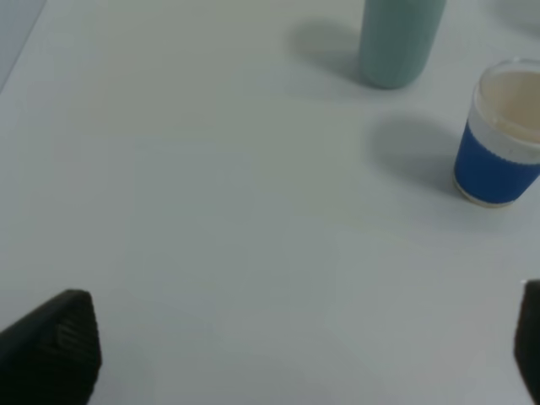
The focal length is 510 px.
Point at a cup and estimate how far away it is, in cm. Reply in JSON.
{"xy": [499, 135], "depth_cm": 32.6}
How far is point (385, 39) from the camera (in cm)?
41.0
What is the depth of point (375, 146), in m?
0.417
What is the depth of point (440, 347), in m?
0.313
